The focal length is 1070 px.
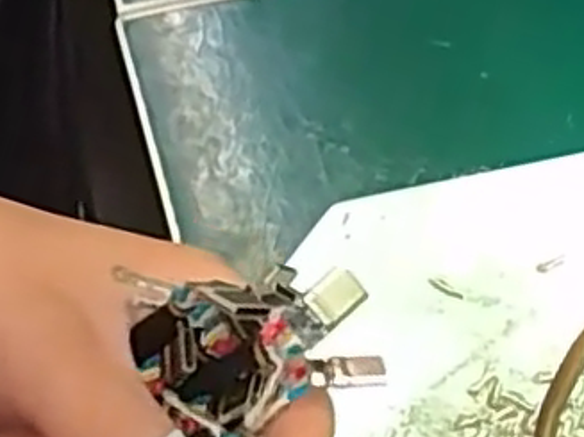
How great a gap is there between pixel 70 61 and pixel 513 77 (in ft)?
0.510

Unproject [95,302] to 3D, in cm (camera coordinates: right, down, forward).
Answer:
(-3.7, 1.6, 20.6)

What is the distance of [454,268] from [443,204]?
21 millimetres

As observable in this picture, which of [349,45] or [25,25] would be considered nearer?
[349,45]

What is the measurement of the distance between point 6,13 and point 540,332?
0.224m

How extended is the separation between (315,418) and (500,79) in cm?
16.4

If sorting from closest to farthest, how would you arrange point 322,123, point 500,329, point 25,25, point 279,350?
point 279,350 < point 500,329 < point 322,123 < point 25,25

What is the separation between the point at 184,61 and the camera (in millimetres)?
344

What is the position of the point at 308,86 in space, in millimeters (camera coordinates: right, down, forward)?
(5, -42, 340)

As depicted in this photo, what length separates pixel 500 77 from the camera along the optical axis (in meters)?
0.338

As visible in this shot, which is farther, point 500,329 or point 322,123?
point 322,123

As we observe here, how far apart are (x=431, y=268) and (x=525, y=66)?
0.092 metres

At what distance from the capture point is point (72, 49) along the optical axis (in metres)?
0.384

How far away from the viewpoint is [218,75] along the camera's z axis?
342 mm

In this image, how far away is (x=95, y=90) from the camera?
0.385 metres

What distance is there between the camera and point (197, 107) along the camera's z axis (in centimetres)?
33.7

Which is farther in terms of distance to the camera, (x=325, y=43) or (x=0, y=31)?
(x=0, y=31)

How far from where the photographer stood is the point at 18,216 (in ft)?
0.734

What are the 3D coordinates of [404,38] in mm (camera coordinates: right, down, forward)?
(37, -59, 349)

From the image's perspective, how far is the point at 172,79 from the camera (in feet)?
1.123

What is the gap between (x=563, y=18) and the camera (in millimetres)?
351

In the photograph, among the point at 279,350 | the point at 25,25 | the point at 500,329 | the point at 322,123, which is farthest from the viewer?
the point at 25,25
